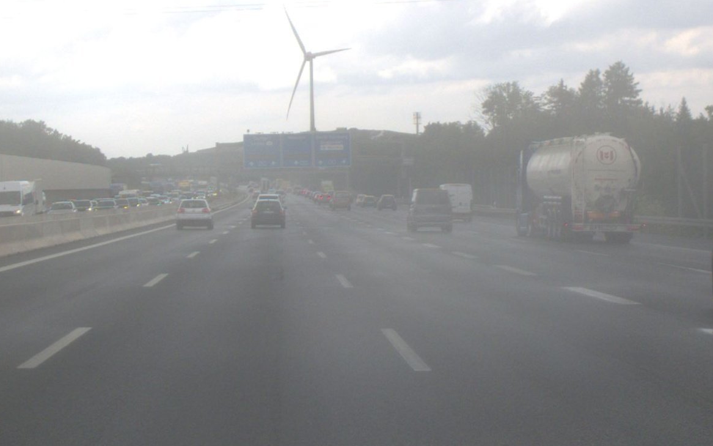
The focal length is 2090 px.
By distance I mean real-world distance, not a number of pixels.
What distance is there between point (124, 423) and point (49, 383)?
10.3 ft

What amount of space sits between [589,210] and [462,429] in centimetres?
6010

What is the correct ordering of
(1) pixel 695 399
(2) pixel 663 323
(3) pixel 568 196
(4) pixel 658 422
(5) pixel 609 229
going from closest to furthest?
(4) pixel 658 422 → (1) pixel 695 399 → (2) pixel 663 323 → (5) pixel 609 229 → (3) pixel 568 196

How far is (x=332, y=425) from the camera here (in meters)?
14.4

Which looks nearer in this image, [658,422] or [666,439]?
[666,439]

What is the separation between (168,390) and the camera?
16996 millimetres

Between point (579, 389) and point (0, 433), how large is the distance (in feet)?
18.5

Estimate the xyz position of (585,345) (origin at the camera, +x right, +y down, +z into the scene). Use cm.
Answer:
(247, 131, 2271)

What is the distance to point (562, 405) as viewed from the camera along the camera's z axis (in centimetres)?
1585

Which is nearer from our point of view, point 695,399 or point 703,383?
point 695,399

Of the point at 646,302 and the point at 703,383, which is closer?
the point at 703,383

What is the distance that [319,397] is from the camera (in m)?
16.4

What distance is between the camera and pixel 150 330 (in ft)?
81.4

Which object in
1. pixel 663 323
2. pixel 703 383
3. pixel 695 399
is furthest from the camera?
pixel 663 323

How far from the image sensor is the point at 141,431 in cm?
1380

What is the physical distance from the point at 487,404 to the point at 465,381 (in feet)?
5.78

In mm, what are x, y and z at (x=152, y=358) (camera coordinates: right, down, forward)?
(-1962, 1294, 20097)

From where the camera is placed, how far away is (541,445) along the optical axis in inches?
523

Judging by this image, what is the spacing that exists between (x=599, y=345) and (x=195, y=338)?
4.51 meters

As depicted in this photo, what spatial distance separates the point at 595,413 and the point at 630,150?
57.0 meters

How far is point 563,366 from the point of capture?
1968cm

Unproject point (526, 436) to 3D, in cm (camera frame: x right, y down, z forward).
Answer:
(113, 141, 1392)

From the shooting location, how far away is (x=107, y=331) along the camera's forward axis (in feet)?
79.8
